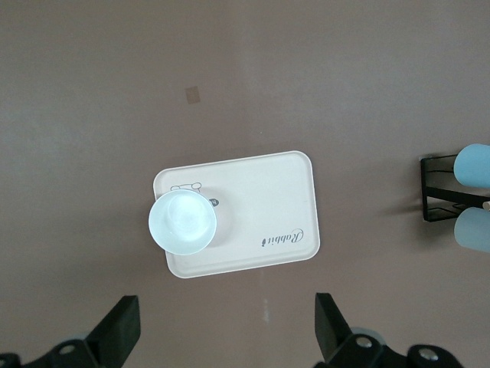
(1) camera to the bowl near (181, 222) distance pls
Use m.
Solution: 0.568
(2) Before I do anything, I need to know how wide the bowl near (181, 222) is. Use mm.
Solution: 119
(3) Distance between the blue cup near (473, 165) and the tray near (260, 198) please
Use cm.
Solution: 36.6
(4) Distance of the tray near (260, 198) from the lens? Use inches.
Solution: 23.1
